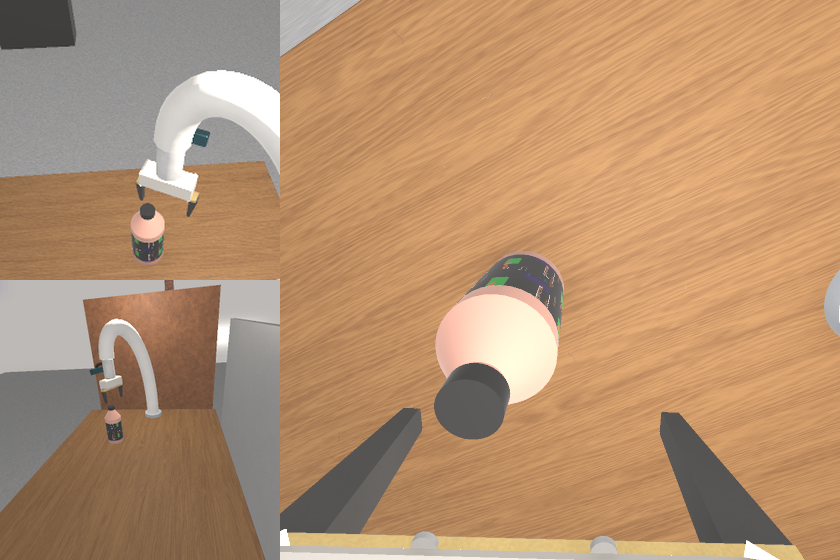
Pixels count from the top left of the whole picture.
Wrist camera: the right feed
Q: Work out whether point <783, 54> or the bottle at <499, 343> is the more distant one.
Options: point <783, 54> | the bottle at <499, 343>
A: point <783, 54>
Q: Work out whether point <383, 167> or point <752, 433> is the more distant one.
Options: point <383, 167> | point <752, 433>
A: point <752, 433>
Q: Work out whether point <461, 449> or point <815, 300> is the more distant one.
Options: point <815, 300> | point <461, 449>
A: point <461, 449>
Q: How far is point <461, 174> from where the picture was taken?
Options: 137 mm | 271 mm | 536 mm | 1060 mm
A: 271 mm
